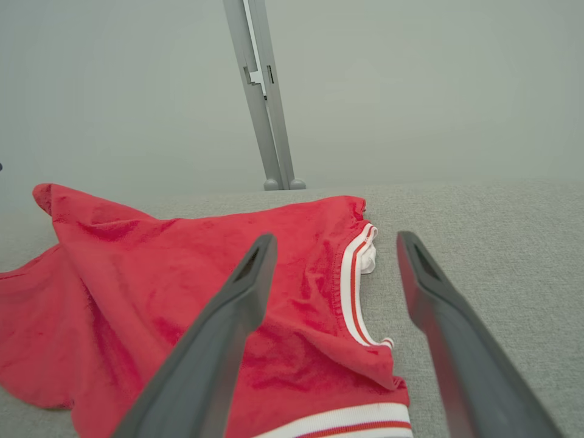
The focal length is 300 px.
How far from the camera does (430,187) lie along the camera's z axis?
38.6cm

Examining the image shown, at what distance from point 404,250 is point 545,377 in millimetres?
162

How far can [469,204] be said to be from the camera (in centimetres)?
33.6

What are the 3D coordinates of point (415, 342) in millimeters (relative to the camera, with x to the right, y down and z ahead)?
(86, 87, 201)

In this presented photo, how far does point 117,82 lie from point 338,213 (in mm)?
680

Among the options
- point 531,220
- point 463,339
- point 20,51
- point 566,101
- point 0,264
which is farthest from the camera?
point 20,51

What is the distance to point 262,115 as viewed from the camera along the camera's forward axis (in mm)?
700

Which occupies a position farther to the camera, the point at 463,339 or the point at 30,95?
the point at 30,95

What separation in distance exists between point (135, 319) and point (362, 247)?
0.623 feet

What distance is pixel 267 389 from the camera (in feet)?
0.629

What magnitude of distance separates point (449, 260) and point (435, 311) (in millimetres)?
216

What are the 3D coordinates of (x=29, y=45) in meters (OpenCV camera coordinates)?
(-0.589, -0.391, 0.705)

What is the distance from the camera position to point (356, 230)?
0.937 ft

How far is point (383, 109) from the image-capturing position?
0.625 metres

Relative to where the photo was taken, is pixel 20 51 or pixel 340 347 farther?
pixel 20 51

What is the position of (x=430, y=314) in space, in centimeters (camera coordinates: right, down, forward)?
(3.6, 2.5, 7.5)

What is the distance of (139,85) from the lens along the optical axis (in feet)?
2.339

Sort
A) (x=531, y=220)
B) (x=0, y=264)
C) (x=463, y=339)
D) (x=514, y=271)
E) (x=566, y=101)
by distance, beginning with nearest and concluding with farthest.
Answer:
(x=463, y=339) < (x=514, y=271) < (x=531, y=220) < (x=0, y=264) < (x=566, y=101)

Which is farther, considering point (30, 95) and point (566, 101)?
point (30, 95)

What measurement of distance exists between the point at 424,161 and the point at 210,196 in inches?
19.21

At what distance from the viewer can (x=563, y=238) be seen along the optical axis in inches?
10.27

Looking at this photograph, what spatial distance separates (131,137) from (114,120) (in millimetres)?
51

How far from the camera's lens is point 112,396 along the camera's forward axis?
0.656 ft
